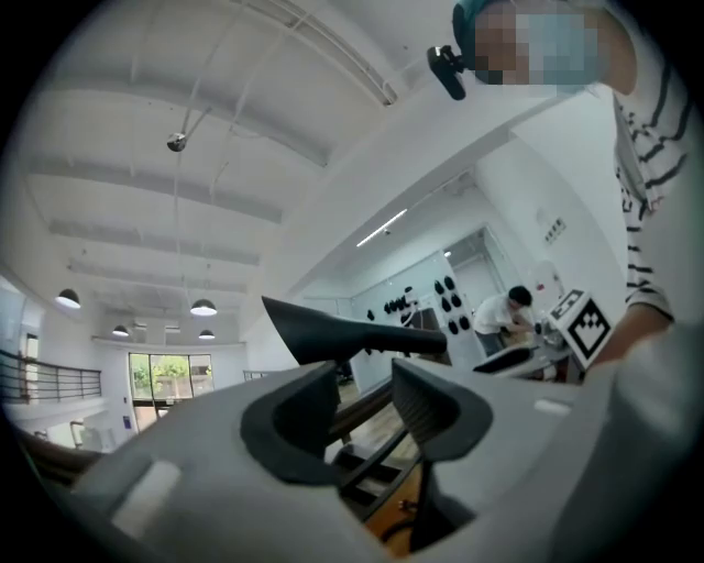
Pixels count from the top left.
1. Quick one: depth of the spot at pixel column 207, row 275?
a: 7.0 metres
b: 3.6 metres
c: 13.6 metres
b: 3.6 metres
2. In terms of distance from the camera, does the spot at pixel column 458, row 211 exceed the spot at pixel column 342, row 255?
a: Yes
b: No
a: Yes
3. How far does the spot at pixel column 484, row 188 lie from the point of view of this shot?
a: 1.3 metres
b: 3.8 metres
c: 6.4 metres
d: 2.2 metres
d: 2.2 metres
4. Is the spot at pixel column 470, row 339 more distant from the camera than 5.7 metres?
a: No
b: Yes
a: No
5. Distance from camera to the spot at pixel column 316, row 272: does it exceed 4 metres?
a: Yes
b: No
b: No
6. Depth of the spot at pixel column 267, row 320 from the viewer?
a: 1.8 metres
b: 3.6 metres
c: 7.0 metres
b: 3.6 metres
